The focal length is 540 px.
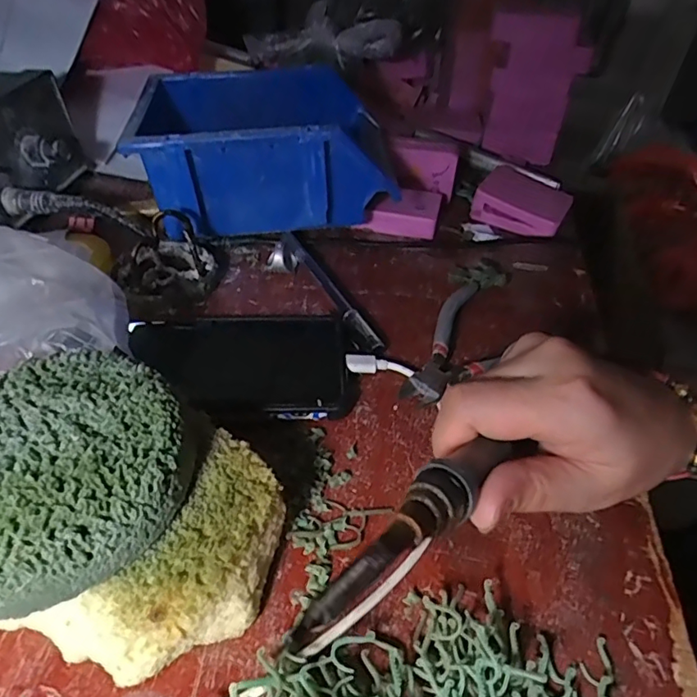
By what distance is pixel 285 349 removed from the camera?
32.0cm

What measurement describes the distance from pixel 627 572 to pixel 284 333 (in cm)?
21.6

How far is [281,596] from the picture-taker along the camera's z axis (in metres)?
0.220

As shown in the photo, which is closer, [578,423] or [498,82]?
[578,423]

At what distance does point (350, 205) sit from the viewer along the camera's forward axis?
1.249 ft

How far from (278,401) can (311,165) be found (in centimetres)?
16.1

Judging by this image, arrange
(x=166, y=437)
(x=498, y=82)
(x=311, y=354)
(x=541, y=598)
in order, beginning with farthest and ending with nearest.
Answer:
(x=498, y=82)
(x=311, y=354)
(x=541, y=598)
(x=166, y=437)

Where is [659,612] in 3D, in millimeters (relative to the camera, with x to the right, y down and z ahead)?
(128, 109, 222)

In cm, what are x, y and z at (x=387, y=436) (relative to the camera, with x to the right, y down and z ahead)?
(2.0, 4.6, 28.2)

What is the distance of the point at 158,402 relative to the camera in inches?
8.19

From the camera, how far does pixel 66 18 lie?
43.5cm

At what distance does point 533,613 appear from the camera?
219 mm

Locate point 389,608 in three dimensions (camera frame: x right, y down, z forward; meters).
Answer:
(0.016, 0.106, 0.218)

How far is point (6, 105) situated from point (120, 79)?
0.159 m

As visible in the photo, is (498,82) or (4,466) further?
(498,82)

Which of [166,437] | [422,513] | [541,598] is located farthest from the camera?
[541,598]

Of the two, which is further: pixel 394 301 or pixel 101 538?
pixel 394 301

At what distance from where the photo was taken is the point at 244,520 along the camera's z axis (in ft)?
0.664

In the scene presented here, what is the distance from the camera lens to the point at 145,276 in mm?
359

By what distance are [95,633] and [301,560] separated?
0.081 m

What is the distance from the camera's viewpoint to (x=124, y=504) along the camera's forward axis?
7.04 inches

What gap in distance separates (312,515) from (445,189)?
309 mm

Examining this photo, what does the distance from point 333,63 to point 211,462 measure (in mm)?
428
